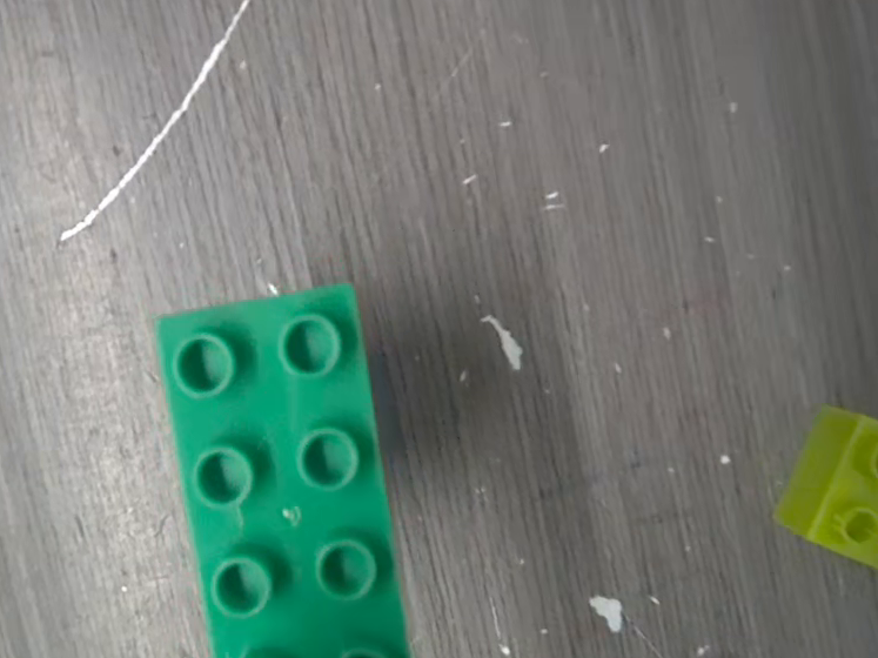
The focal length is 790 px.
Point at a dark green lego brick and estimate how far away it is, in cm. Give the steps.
Pixel: (266, 368)
Opposite edges: (190, 525), (384, 492)
Size in pixels = √((384 − 190)² + (525 − 492)²) = 197 px
True size ≈ 3.0 cm
Depth = focal length × true size / size in pixels = 790 × 3.0 / 197 = 12.0 cm
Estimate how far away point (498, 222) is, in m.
0.210
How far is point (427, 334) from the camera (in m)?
0.214
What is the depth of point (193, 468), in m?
0.119
